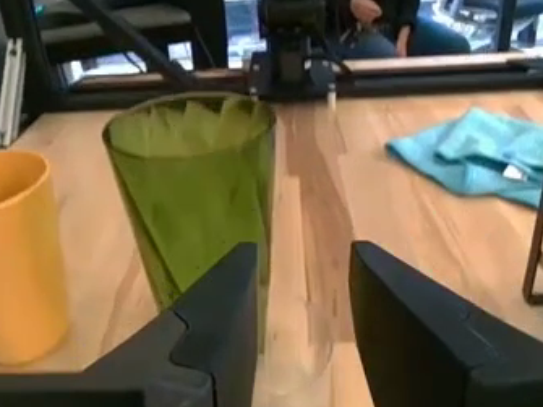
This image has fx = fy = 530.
camera-nearest of the point at (214, 209) and the point at (378, 135) = point at (214, 209)
camera-nearest of the point at (269, 341) and the point at (245, 80) = point at (269, 341)
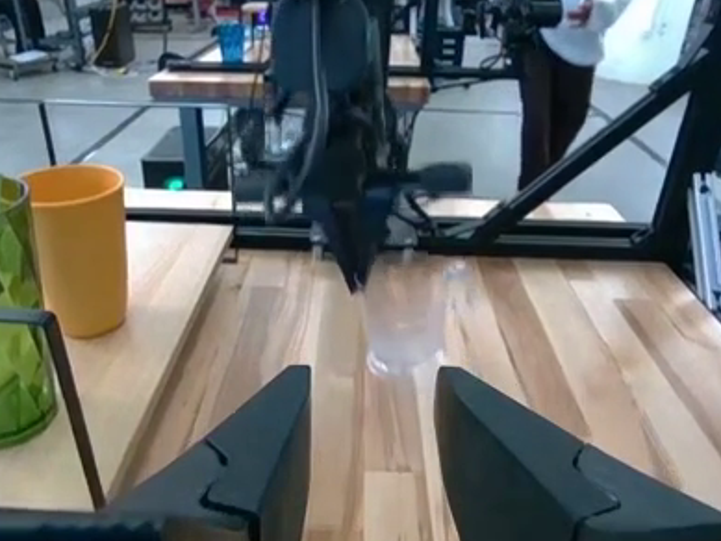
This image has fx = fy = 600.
camera-nearest of the point at (627, 125) and the point at (65, 430) = point at (65, 430)
camera-nearest of the point at (406, 271) and the point at (12, 67) = point at (406, 271)
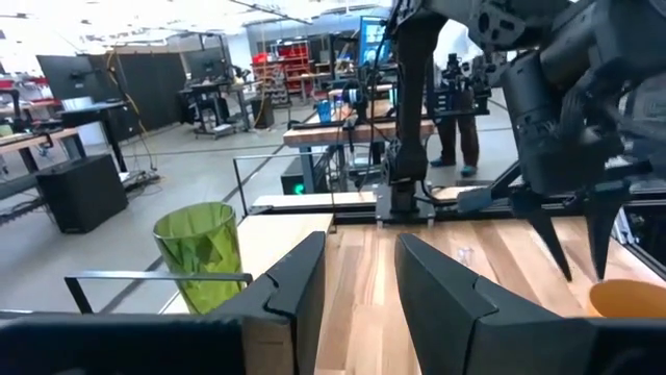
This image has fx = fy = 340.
camera-nearest of the point at (200, 118) and the point at (30, 46) = point at (30, 46)
camera-nearest of the point at (141, 236) and the point at (329, 222) = point at (329, 222)
